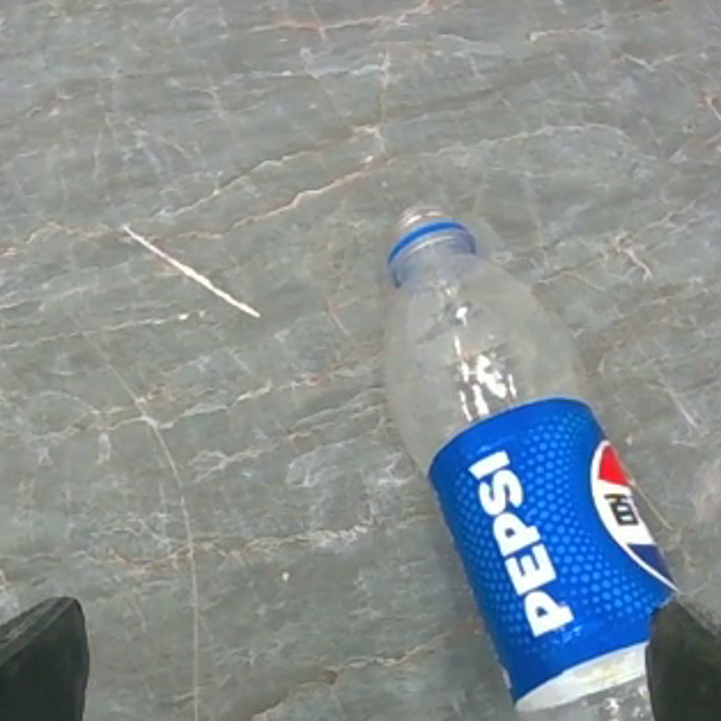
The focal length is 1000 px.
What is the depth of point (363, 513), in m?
0.338
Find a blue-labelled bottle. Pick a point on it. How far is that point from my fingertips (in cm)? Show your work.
Where the fingertips would meet: pixel (365, 617), depth ≈ 15.0 cm
Blue-labelled bottle: pixel (513, 451), depth ≈ 28.3 cm
Ahead = object depth - fingertip depth = 28.3 - 15.0 = 13.3 cm
Right of the fingertips ≈ 4.0 cm
Down from the fingertips ≈ -3.2 cm
Straight-line distance = sqrt(ahead^2 + right^2 + down^2) = sqrt(13.3^2 + 4.0^2 + (-3.2)^2) = 14.3 cm
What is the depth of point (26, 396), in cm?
35.6
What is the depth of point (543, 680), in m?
0.267
